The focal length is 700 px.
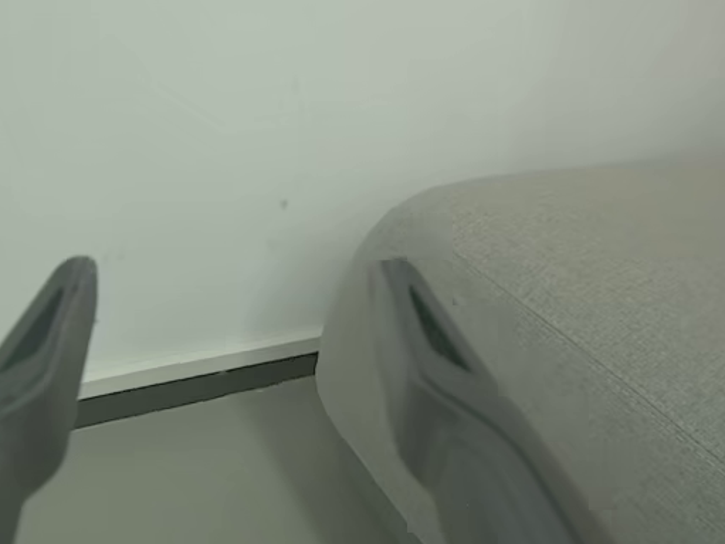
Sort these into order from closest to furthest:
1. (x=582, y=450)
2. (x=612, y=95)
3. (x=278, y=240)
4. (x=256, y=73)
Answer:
(x=582, y=450)
(x=256, y=73)
(x=278, y=240)
(x=612, y=95)

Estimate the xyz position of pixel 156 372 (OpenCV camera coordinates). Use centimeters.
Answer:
(-21.9, 10.9, 71.8)

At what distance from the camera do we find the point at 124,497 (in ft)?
2.155

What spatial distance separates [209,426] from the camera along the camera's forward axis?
76.4 centimetres

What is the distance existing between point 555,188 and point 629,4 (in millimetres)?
341

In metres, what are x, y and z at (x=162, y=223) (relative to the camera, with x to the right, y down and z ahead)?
(-0.191, -0.047, 0.643)

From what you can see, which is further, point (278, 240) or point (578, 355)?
point (278, 240)

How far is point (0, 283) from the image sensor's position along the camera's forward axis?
578 millimetres

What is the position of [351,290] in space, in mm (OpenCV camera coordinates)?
(-10, 16, 617)

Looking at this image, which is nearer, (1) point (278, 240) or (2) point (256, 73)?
(2) point (256, 73)

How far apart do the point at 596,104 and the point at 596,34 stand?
95 mm

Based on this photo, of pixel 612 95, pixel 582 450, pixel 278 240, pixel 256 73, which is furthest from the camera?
pixel 612 95

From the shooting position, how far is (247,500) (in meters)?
0.697

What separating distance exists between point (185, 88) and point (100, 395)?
1.091 feet

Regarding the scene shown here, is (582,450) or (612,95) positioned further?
(612,95)

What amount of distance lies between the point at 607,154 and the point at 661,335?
53.8cm

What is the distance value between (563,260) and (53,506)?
505 millimetres

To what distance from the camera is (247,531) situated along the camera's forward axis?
2.184 feet

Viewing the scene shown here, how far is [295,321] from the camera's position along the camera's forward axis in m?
0.812

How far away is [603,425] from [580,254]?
14.0 cm

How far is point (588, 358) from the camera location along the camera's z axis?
0.482 m

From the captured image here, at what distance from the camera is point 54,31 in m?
0.500

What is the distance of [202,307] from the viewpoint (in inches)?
28.50
